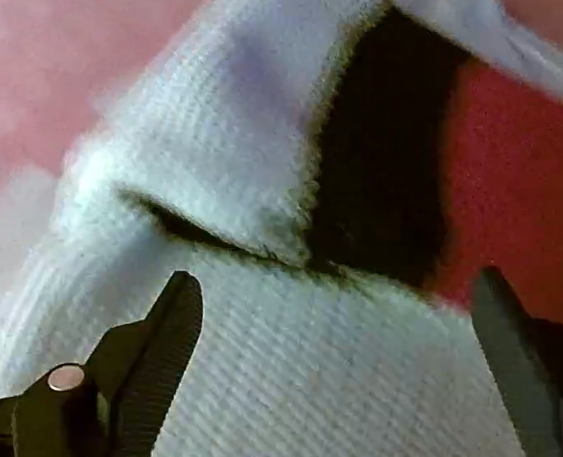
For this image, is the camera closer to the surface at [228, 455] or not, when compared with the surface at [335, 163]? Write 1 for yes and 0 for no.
1
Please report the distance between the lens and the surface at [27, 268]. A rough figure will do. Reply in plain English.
Looks like 6 inches.
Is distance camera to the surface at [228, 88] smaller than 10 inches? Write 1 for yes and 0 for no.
1
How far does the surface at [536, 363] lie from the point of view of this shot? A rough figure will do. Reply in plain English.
3 inches from the camera.
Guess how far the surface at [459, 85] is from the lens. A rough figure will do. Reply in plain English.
Around 8 inches.
